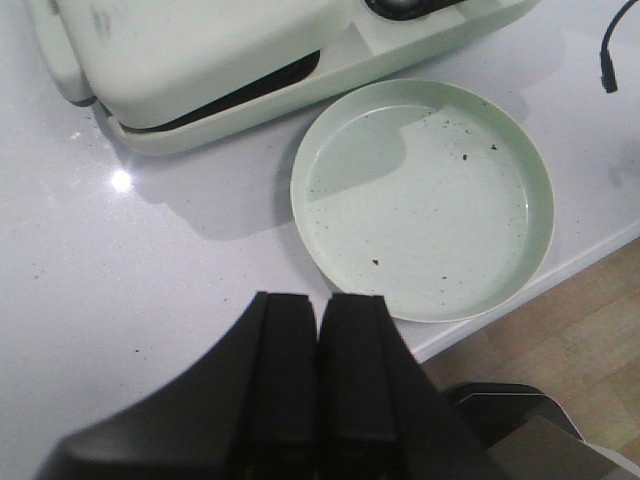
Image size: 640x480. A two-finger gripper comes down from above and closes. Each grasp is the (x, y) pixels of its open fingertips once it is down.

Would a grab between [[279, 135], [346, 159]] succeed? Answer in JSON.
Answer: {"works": true}

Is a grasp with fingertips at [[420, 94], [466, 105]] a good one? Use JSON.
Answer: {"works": false, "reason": "too_narrow"}

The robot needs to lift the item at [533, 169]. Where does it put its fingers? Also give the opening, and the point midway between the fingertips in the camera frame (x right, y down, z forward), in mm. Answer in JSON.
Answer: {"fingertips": [[451, 131], [478, 83]], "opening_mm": 52, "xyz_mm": [115, -90, 394]}

